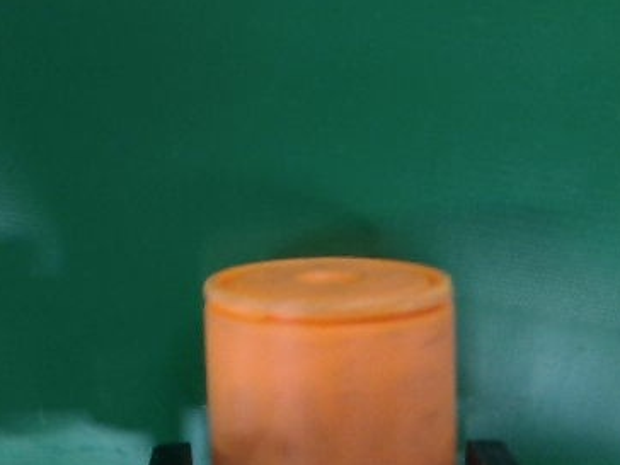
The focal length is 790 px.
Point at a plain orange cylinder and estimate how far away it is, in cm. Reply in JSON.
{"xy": [331, 351], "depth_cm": 13.2}
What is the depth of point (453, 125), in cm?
16.1
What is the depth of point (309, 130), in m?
0.161
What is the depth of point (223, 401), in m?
0.143
